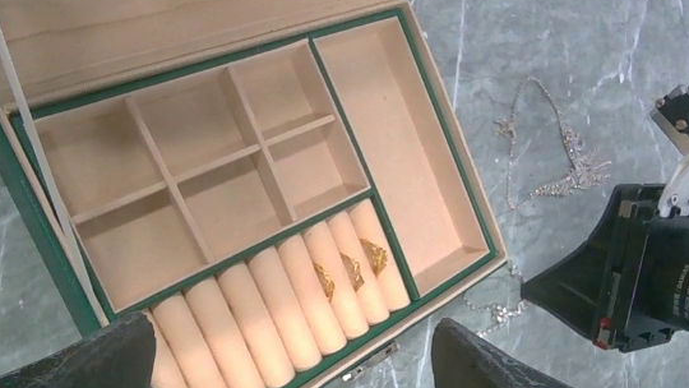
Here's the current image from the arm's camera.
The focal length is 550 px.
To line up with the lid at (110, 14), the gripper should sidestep left.
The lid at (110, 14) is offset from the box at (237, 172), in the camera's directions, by 0.05 metres to the left, 0.06 metres up and 0.05 metres back.
